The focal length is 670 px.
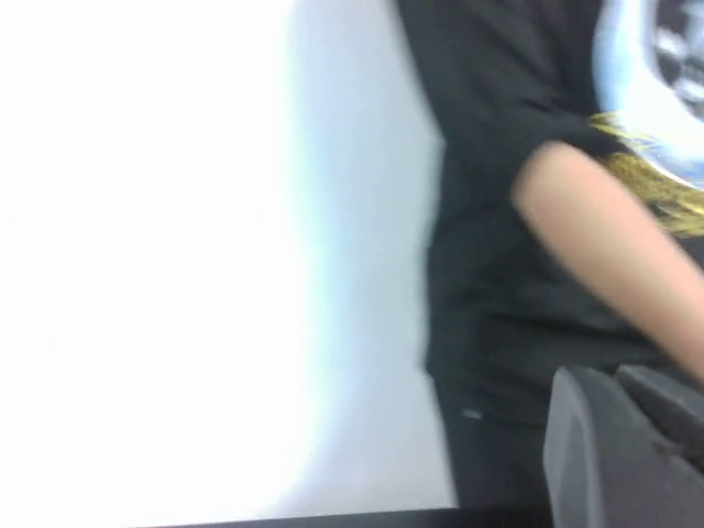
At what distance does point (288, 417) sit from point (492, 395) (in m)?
0.24

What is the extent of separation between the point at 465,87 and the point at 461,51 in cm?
2.9

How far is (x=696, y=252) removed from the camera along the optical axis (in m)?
0.62

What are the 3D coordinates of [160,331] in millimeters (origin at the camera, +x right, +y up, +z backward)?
(-203, -57, -722)

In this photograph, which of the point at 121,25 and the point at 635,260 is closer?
the point at 635,260

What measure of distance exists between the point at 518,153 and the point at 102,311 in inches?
17.57

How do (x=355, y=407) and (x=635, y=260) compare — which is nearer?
(x=635, y=260)

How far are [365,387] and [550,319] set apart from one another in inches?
9.99

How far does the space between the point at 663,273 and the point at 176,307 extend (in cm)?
48.0

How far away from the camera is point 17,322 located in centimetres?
67.5

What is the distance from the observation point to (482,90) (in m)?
0.54

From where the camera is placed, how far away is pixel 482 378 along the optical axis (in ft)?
2.37

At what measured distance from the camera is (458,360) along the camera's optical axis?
0.75 metres

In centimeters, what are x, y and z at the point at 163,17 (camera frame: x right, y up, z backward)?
(-19.6, 27.8, -71.5)

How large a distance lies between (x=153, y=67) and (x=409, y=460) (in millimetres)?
547

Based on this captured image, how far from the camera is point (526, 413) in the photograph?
68.3cm

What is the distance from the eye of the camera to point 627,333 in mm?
651

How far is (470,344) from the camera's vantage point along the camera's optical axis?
72.9 cm

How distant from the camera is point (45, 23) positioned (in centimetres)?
67.8

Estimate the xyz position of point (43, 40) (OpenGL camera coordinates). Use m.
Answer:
(-0.306, 0.241, -0.677)

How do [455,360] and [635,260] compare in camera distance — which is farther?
[455,360]
